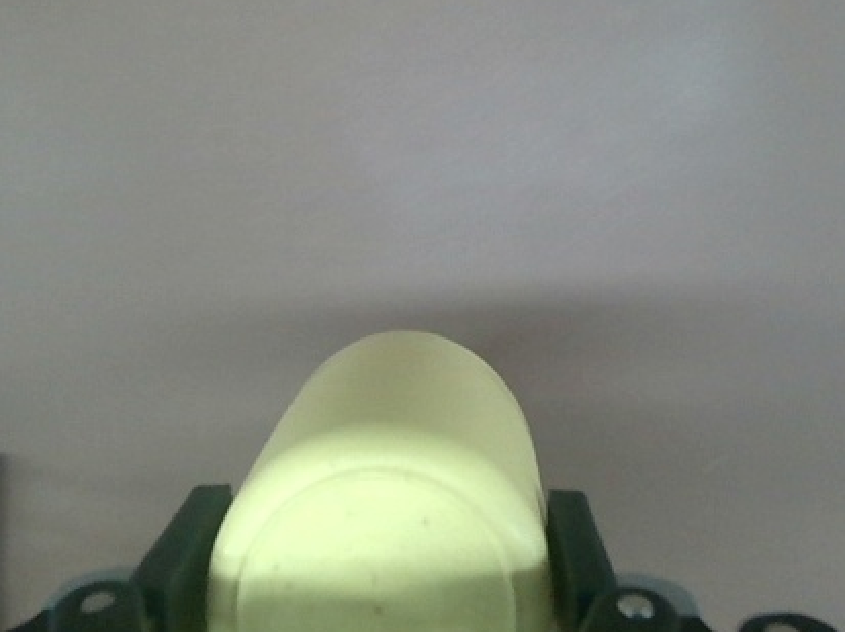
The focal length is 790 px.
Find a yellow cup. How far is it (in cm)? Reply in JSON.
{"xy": [381, 577], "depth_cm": 12.1}
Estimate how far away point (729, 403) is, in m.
0.347
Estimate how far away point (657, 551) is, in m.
0.351
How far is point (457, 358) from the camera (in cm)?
20.0
